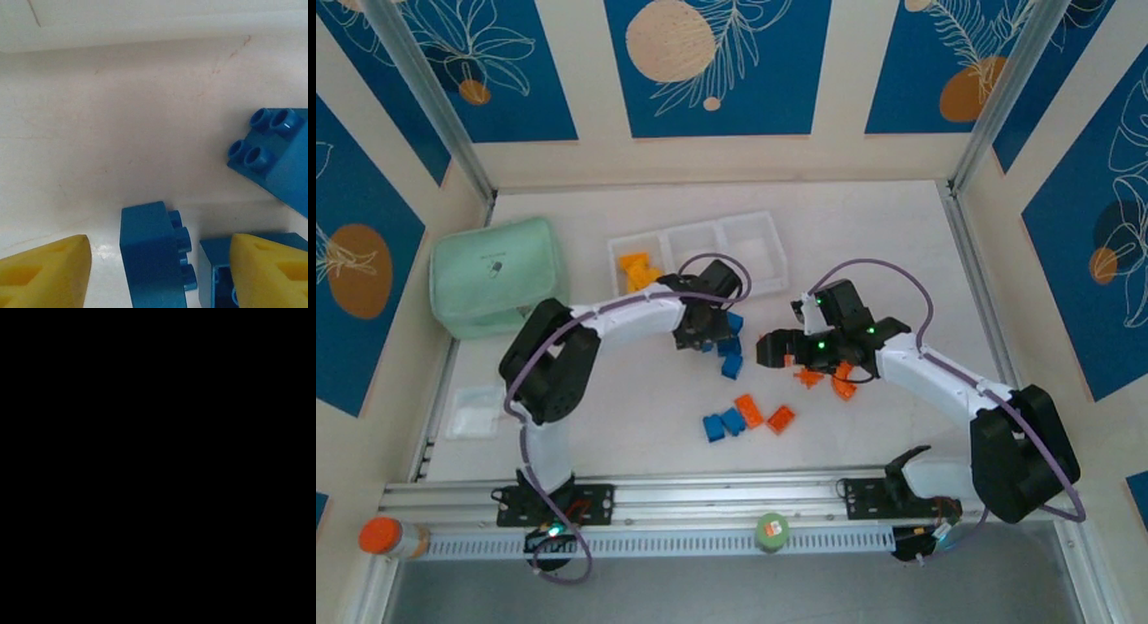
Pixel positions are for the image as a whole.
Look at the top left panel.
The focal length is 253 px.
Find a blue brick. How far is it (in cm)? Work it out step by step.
Pixel: (152, 260)
Opposite edges: (123, 262), (188, 252)
Span in pixels = √((188 − 123)² + (262 − 252)²) = 66 px
Actual span ≈ 2.3 cm
Distance from the camera = focal length × actual span ÷ span in pixels = 253 × 2.3 ÷ 66 = 8.8 cm
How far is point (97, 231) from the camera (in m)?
0.115
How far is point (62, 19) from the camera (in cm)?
6.6
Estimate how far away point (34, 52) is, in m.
0.099
